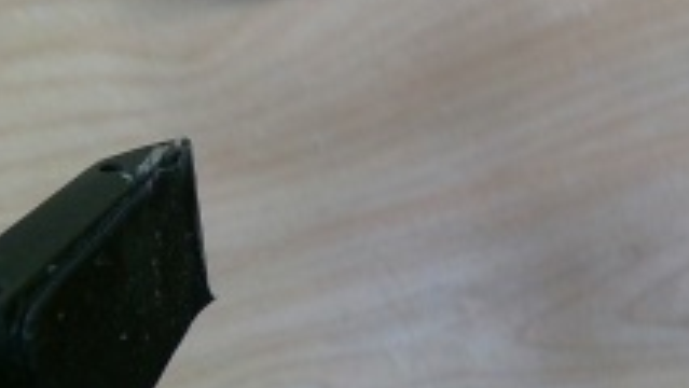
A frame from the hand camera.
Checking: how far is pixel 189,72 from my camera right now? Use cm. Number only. 17.5
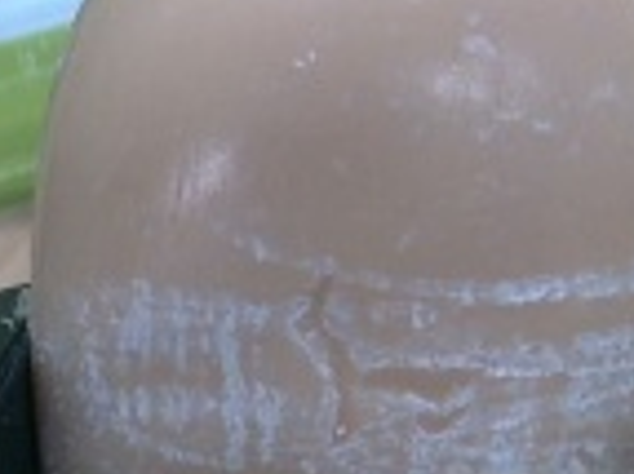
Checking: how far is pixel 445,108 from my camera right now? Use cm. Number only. 6.5
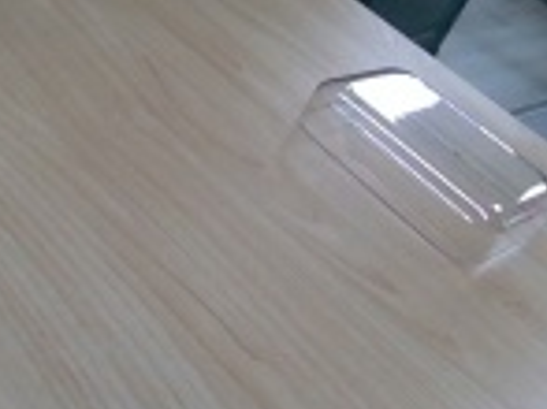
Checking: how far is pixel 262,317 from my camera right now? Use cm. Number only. 32.6
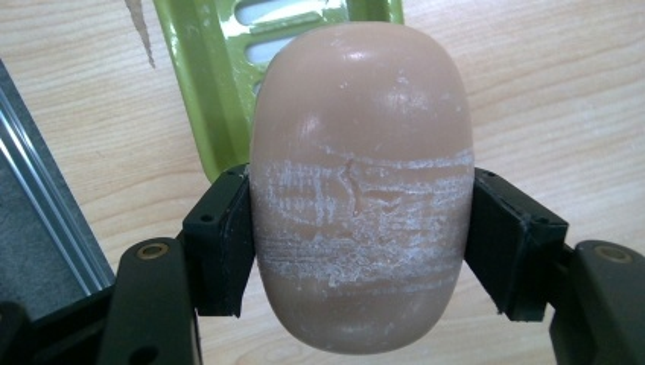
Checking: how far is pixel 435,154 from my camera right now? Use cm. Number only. 6.7
